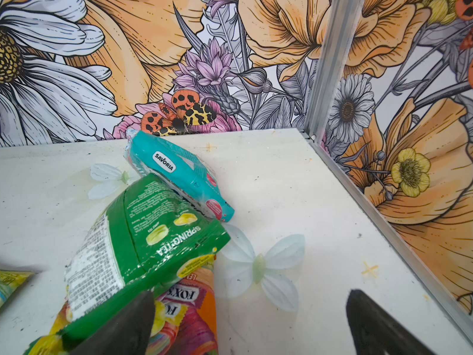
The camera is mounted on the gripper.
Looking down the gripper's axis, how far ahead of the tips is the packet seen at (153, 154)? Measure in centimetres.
11.6 cm
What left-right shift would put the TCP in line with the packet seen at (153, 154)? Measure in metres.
left: 0.088 m
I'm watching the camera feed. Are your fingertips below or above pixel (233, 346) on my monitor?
above
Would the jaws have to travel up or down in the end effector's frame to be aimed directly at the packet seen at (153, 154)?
up
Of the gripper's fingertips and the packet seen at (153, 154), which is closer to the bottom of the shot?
the gripper's fingertips
